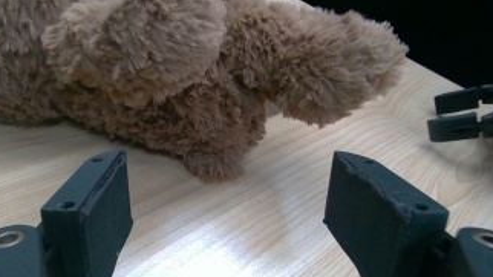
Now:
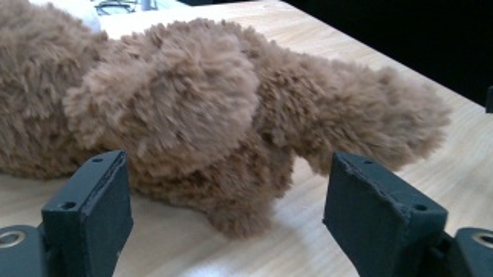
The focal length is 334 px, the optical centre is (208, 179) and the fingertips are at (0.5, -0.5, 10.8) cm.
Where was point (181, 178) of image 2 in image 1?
[156, 116]
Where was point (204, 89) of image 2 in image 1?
[173, 10]
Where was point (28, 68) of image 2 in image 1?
[6, 0]
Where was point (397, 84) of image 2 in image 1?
[357, 23]
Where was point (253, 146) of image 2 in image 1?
[224, 84]
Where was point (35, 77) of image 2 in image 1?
[14, 10]
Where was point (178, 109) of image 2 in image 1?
[149, 30]
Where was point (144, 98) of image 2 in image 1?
[117, 21]
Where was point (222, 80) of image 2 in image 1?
[190, 2]
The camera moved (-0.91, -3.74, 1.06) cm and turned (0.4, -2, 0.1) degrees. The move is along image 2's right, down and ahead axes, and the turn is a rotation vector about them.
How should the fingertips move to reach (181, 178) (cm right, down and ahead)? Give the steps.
In image 1: (156, 116)
Lens distortion: small
With the camera's turn undone = (156, 116) rotated by (-0.4, 2, -0.1) degrees = (168, 119)
Shift in y = 119 - 178 = -59 px
Pixels from centre = 119 - 179 = -60 px
Depth = (focal length · move down - pixels from centre · move ahead) / shift = (334 · (-3.74) - (-60) · 1.06) / (-59) = (-1249.16 - (-63.6)) / (-59) = -1185.56 / (-59) = 20.1 cm
Right of the camera = (x - centre x) · depth / focal length = (181 - 208) · 20.1 / 334 = -1.6 cm
Down from the camera = (y - centre y) · depth / focal length = (178 - 179) · 20.1 / 334 = -0.1 cm
From the fingertips = (right, down, depth) - fingertips = (-1.6, -0.1, 20.1) - (0.5, -0.5, 10.8) = (-2.1, 0.4, 9.3) cm
Between the fingers? no
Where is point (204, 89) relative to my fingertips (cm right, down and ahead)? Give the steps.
In image 1: (173, 10)
Lens distortion: small
With the camera's turn undone = (173, 10) rotated by (-0.4, 2, -0.1) degrees = (185, 13)
Shift in y = 13 - 89 = -76 px
Pixels from centre = 13 - 179 = -166 px
Depth = (focal length · move down - pixels from centre · move ahead) / shift = (334 · (-3.74) - (-166) · 1.06) / (-76) = (-1249.16 - (-175.96)) / (-76) = -1073.2 / (-76) = 14.1 cm
Right of the camera = (x - centre x) · depth / focal length = (204 - 208) · 14.1 / 334 = -0.2 cm
Down from the camera = (y - centre y) · depth / focal length = (89 - 179) · 14.1 / 334 = -3.8 cm
From the fingertips = (right, down, depth) - fingertips = (-0.2, -3.8, 14.1) - (0.5, -0.5, 10.8) = (-0.7, -3.3, 3.3) cm
Between the fingers? no
